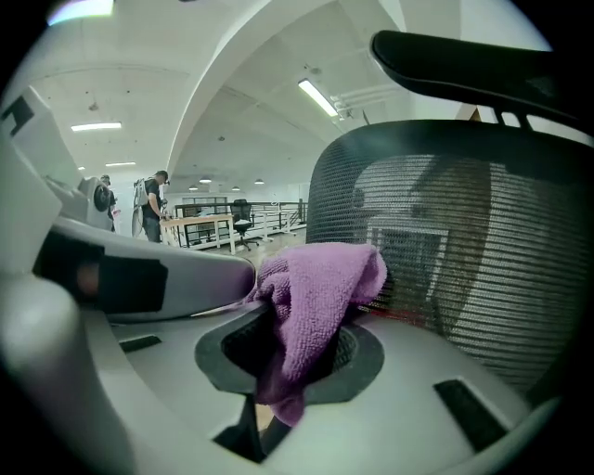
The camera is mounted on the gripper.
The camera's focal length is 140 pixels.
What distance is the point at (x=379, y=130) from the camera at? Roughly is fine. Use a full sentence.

From the lens, the point at (x=379, y=130) is about 11 cm away.

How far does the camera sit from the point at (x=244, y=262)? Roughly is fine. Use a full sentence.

The distance between the lens and the point at (x=244, y=262) is 9 cm.

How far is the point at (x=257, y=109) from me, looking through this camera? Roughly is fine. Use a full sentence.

The point at (x=257, y=109) is at a depth of 258 cm.

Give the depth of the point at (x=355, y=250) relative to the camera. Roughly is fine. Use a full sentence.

Relative to the camera, the point at (x=355, y=250) sits at a depth of 7 cm.

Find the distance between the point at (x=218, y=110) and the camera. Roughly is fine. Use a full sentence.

The camera sees the point at (x=218, y=110) at a depth of 238 cm.

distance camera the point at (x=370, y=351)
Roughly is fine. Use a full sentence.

The point at (x=370, y=351) is at a depth of 4 cm.

